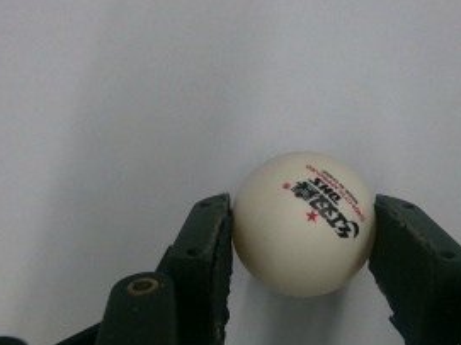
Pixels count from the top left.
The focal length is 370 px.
Operator: In this picture, how far from the camera is the white ball? A rough figure will do. Reply in plain English.
Robot: 3 inches or so.
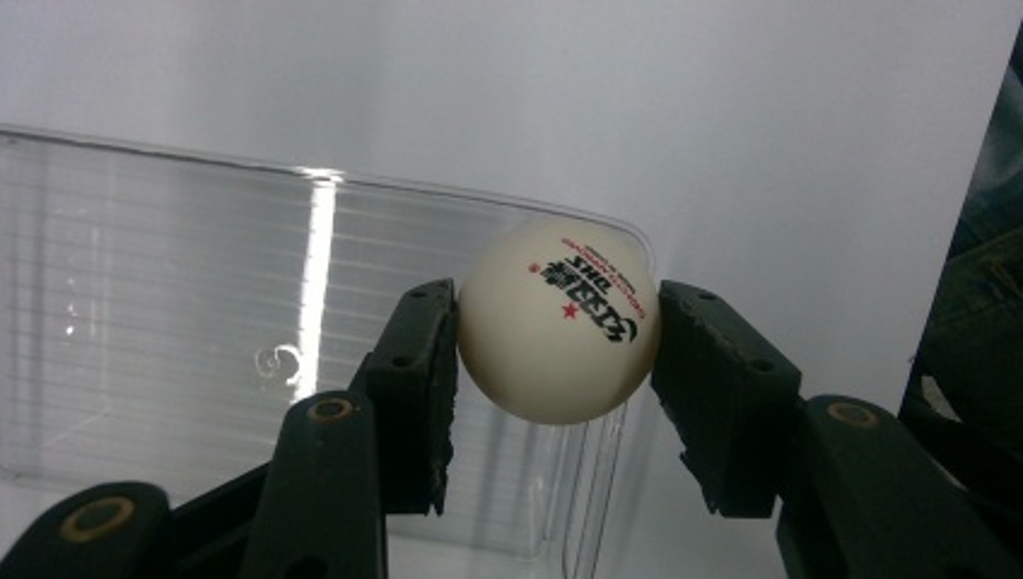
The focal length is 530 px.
Operator: In this picture, how far from the camera is the white ping-pong ball? A rough figure will do. Reply in plain English.
Robot: 3 inches or so.
